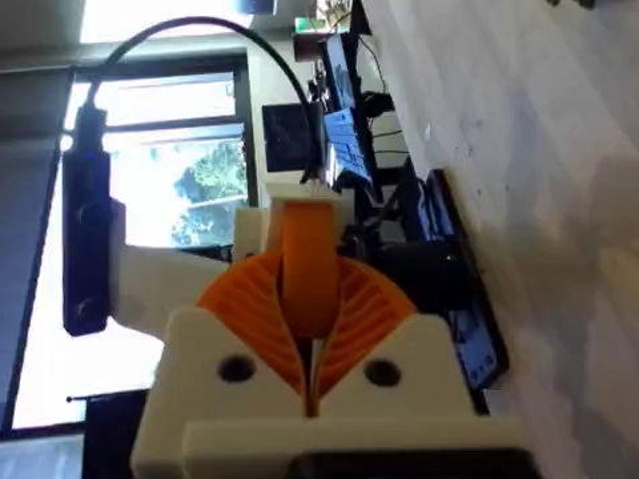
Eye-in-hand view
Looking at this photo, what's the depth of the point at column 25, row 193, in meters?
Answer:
About 2.086 m.
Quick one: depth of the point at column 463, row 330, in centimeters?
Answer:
About 43.2 cm.
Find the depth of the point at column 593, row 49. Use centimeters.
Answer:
About 25.3 cm.
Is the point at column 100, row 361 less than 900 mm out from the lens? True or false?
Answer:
False.
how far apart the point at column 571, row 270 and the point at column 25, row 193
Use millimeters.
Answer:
About 2314 mm.
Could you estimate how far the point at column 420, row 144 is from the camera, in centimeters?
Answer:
About 54.1 cm.
